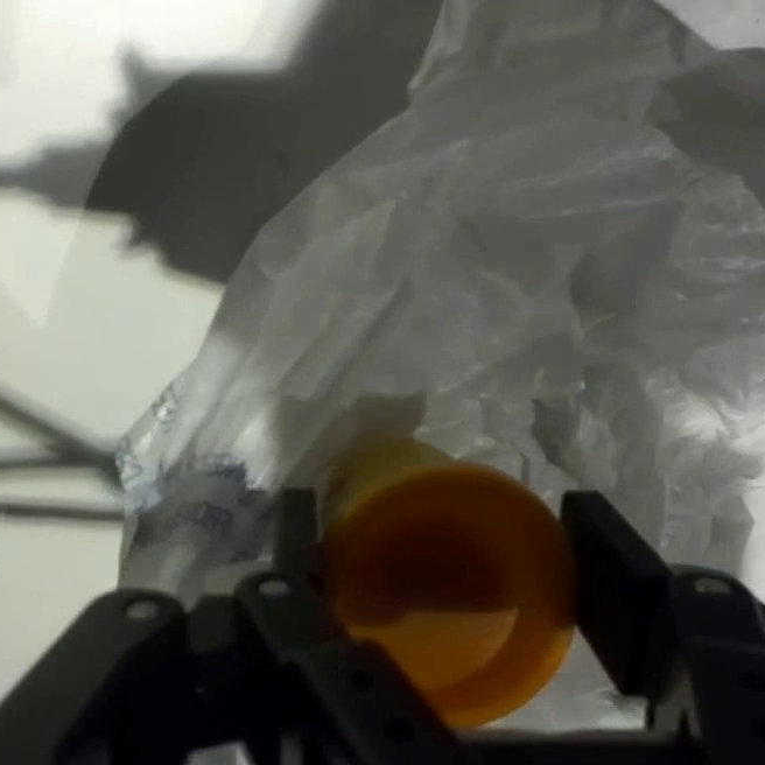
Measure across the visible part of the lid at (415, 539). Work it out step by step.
Actual span ≈ 5.9 cm
Endpoints: (335, 465), (557, 671)
Span in the image = sqrt((557 - 335)^2 + (671 - 465)^2) = 303 px
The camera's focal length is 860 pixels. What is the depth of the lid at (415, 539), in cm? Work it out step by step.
Depth = focal length * actual span / span in the image = 860 * 5.9 / 303 = 16.7 cm
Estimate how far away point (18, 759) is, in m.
0.089
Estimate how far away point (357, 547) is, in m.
0.160
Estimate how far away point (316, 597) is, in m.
0.123
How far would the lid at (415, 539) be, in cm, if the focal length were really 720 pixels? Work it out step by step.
Depth = focal length * actual span / span in the image = 720 * 5.9 / 303 = 14.0 cm
